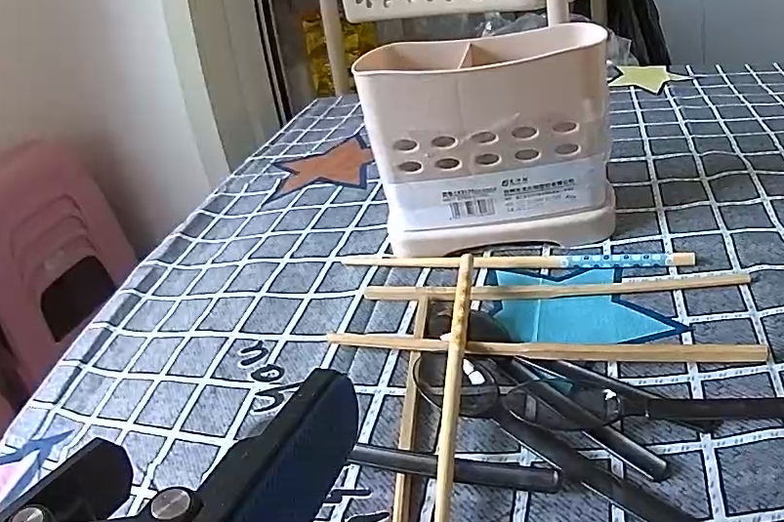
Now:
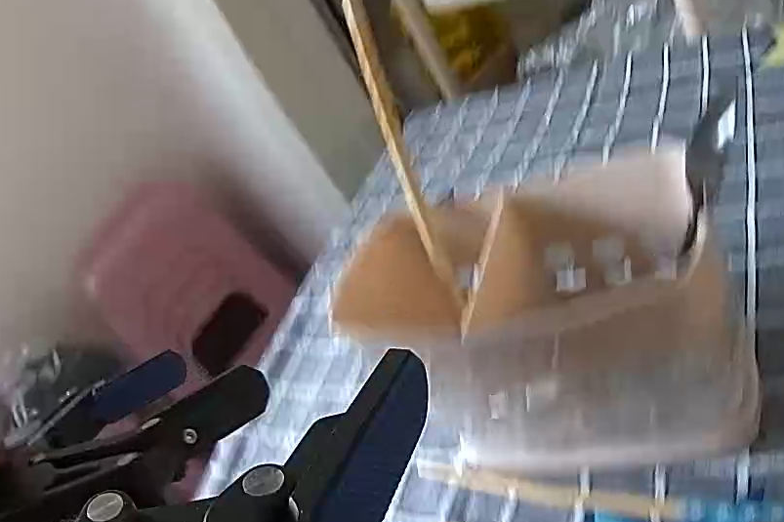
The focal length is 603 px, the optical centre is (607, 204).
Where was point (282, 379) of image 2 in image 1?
[194, 235]
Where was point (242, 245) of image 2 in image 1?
[109, 215]
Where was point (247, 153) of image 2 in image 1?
[144, 119]
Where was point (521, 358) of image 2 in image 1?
[489, 93]
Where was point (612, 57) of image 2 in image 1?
hidden
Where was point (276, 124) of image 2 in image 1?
[190, 87]
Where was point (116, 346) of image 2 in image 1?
out of view
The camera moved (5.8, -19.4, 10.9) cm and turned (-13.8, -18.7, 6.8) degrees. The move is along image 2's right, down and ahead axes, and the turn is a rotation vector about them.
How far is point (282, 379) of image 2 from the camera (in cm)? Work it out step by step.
In image 1: (194, 235)
Lens distortion: too large to triangulate
Estimated depth ≈ 40.8 cm
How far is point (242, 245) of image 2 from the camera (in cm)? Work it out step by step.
In image 1: (109, 215)
Lens distortion: too large to triangulate
Estimated depth ≈ 94.8 cm
